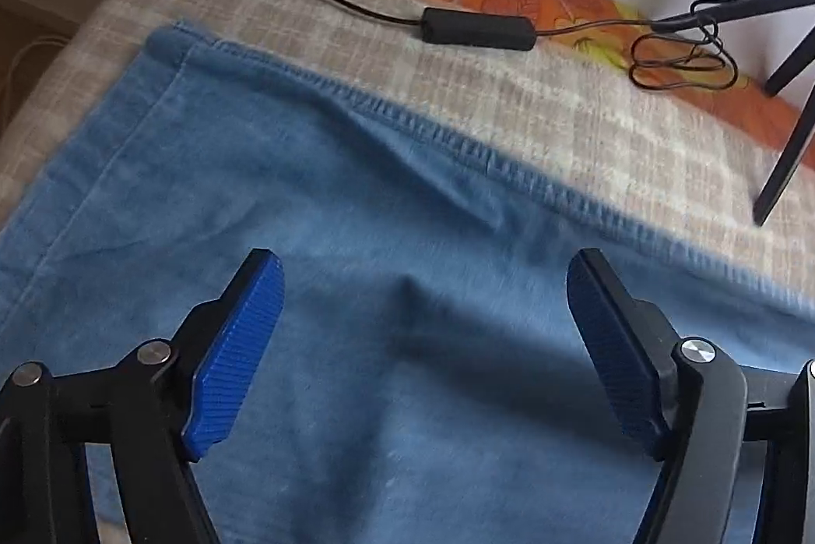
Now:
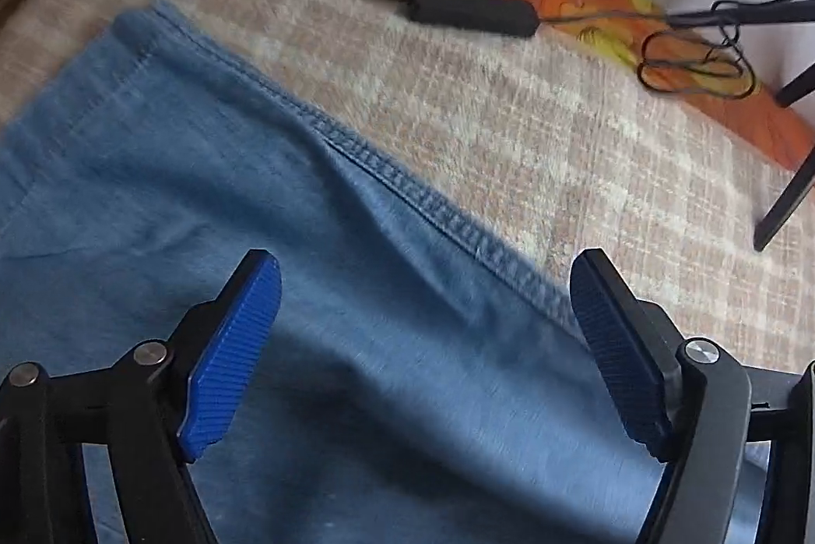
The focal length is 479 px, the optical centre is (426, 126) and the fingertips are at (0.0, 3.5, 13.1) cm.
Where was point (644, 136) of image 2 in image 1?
[640, 127]
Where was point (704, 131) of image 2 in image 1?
[695, 121]
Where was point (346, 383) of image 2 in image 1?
[397, 342]
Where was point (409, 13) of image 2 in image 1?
[424, 35]
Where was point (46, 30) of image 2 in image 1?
[98, 61]
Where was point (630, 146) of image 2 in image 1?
[627, 136]
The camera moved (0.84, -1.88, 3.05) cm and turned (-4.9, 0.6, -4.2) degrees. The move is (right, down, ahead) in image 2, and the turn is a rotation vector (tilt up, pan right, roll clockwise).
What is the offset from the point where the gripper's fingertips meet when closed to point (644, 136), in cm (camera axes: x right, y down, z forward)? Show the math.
Same point in image 1: (640, 127)
Lens distortion: large, but it mostly cancels out here
With the camera's turn undone = (640, 127) rotated by (4.9, -0.6, 4.2) degrees = (635, 102)
Shift in y = 102 - 136 = -34 px
Pixels from centre = 102 - 126 = -24 px
Depth = (focal length · move down - pixels from centre · move ahead) / shift = (479 · (-1.88) - (-24) · 3.05) / (-34) = (-900.52 - (-73.2)) / (-34) = -827.32 / (-34) = 24.3 cm
Right of the camera ≈ 12.0 cm
Down from the camera ≈ 0.6 cm
Offset = (right, down, depth) - fingertips = (12.0, 0.6, 24.3) - (0.0, 3.5, 13.1) = (12.0, -2.9, 11.2) cm
Is that point where the fingertips would close? no
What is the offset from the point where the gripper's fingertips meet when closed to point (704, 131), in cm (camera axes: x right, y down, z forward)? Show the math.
Same point in image 1: (695, 121)
Lens distortion: large, but it mostly cancels out here
With the camera's turn undone = (695, 121) rotated by (4.9, -0.6, 4.2) degrees = (690, 100)
Shift in y = 100 - 131 = -31 px
Pixels from centre = 100 - 126 = -26 px
Depth = (focal length · move down - pixels from centre · move ahead) / shift = (479 · (-1.88) - (-26) · 3.05) / (-31) = (-900.52 - (-79.3)) / (-31) = -821.22 / (-31) = 26.5 cm
Right of the camera ≈ 17.4 cm
Down from the camera ≈ 0.3 cm
Offset = (right, down, depth) - fingertips = (17.4, 0.3, 26.5) - (0.0, 3.5, 13.1) = (17.4, -3.2, 13.4) cm
Is that point where the fingertips would close? no
